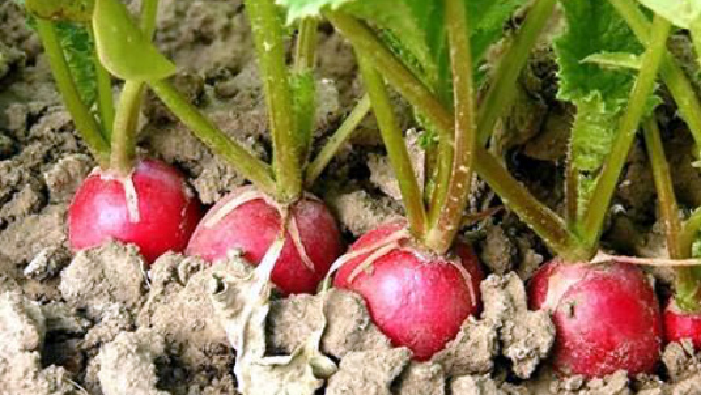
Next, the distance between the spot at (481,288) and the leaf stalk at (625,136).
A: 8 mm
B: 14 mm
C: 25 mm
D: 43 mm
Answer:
D
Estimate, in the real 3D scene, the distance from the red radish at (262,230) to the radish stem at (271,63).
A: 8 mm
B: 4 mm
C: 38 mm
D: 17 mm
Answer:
C
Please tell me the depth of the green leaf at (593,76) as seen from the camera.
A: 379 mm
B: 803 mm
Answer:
A
